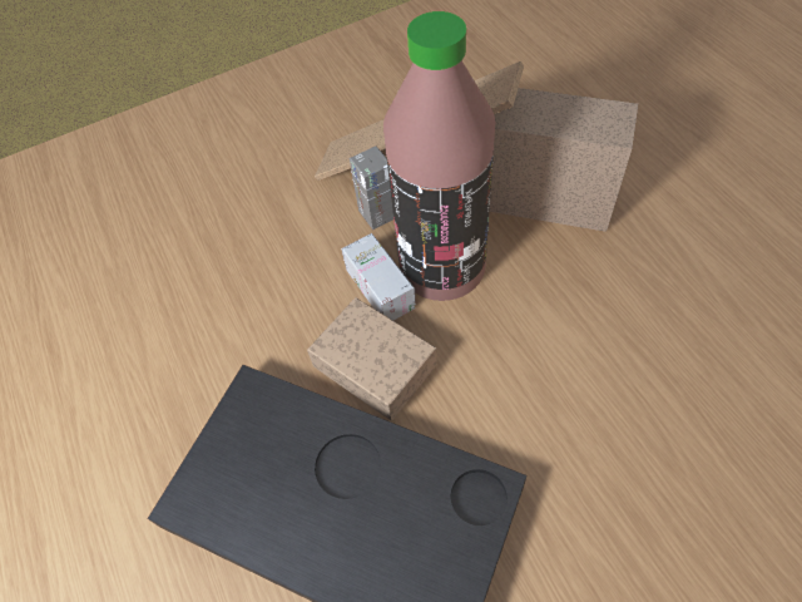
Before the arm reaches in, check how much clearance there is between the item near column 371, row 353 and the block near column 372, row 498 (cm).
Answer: About 0.8cm
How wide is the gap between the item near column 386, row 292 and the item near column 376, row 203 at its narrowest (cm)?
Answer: About 2.4cm
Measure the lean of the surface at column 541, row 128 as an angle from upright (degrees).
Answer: About 89 degrees
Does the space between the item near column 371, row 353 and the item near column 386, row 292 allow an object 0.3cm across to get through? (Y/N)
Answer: Y
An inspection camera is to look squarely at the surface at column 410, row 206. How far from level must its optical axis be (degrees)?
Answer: About 0 degrees
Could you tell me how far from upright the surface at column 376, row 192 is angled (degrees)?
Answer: About 0 degrees
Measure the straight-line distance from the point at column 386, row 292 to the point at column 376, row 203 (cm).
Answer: About 8.2cm
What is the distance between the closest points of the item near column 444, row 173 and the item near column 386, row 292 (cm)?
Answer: About 0.5cm
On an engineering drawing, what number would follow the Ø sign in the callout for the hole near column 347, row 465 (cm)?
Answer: About 4.0cm
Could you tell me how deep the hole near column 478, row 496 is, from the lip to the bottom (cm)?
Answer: About 0.6cm
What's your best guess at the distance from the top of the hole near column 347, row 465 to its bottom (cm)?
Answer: About 0.4cm
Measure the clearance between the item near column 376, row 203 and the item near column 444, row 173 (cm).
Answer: About 2.6cm
